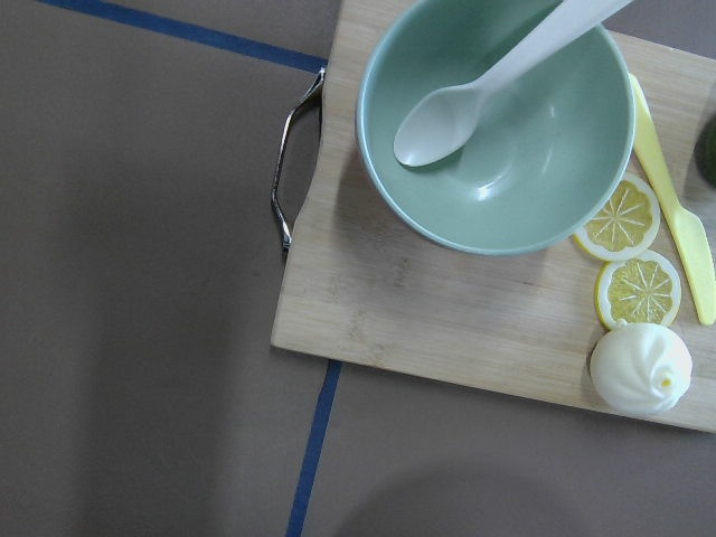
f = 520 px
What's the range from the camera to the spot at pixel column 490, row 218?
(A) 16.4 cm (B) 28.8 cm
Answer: (B)
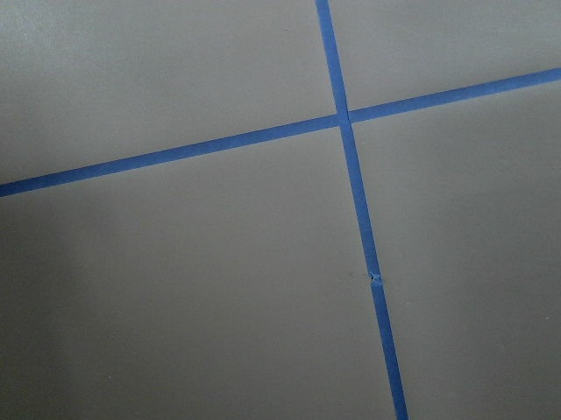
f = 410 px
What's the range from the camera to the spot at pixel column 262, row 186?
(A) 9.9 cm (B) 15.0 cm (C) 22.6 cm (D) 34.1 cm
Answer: (D)
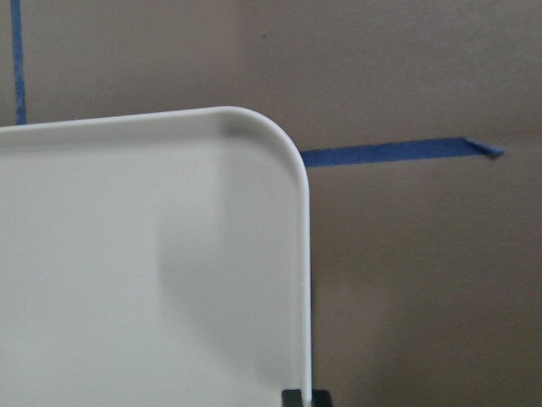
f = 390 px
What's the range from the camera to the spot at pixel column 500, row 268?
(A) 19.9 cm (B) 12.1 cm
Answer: (A)
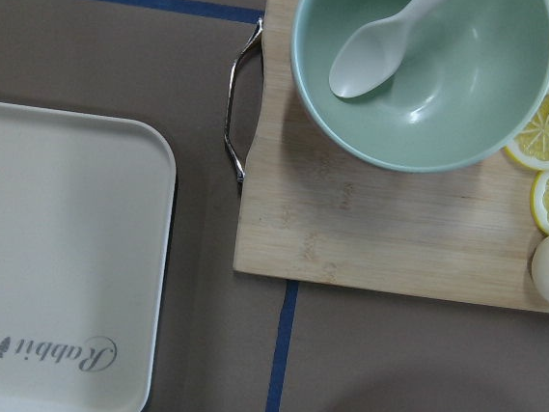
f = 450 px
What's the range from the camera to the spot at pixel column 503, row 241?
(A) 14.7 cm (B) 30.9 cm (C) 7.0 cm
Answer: (B)
